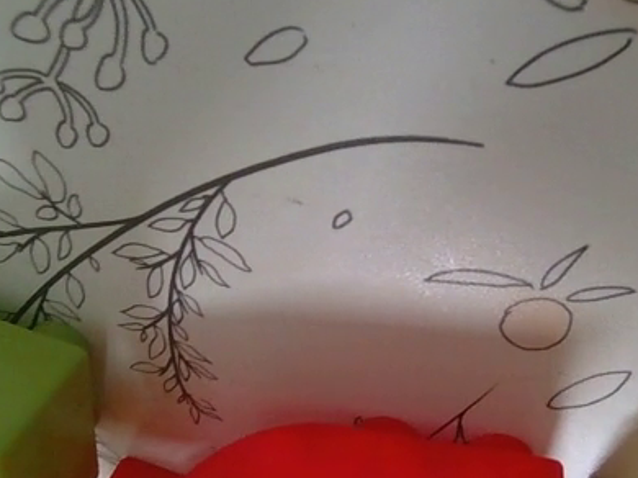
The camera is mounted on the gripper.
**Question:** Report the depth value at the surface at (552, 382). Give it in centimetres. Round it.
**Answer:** The z-distance from the camera to the surface at (552, 382) is 8 cm.

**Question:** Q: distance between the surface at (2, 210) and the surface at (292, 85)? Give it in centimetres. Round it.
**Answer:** The estimated distance from the surface at (292, 85) to the surface at (2, 210) is 5 cm.

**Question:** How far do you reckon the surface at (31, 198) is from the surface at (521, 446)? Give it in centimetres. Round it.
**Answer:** The real-world distance between the surface at (31, 198) and the surface at (521, 446) is approximately 7 cm.

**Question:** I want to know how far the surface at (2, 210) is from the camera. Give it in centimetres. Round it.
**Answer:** Relative to the camera, the surface at (2, 210) sits at a depth of 9 cm.

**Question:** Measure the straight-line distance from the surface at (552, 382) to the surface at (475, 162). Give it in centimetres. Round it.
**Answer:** The actual distance between the surface at (552, 382) and the surface at (475, 162) is close to 3 cm.

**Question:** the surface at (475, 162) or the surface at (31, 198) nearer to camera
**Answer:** Of the surface at (475, 162) and the surface at (31, 198), nearest the camera position is the surface at (475, 162).

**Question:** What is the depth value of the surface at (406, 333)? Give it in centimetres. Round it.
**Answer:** The camera sees the surface at (406, 333) at a depth of 8 cm.

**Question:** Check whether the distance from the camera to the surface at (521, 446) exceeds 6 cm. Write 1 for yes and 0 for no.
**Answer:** 1

